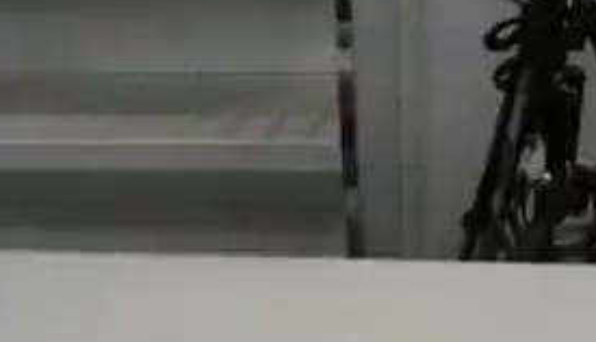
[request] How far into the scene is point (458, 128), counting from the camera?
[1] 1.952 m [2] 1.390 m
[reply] 2
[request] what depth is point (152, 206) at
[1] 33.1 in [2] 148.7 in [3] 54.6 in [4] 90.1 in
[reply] 3
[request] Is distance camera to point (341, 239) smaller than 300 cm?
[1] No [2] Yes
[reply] 2
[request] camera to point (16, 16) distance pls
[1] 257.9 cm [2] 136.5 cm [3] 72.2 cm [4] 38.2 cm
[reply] 2
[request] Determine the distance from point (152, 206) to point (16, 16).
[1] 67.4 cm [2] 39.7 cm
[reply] 2
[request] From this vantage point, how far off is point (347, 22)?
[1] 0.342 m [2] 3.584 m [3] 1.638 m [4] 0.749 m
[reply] 4
